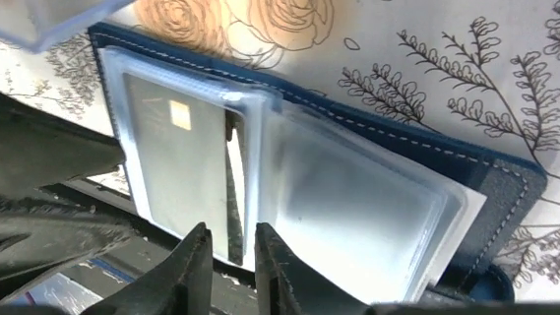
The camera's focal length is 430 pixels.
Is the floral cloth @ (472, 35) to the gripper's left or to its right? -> right
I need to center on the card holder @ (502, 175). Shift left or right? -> right
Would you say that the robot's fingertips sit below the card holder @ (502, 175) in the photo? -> yes
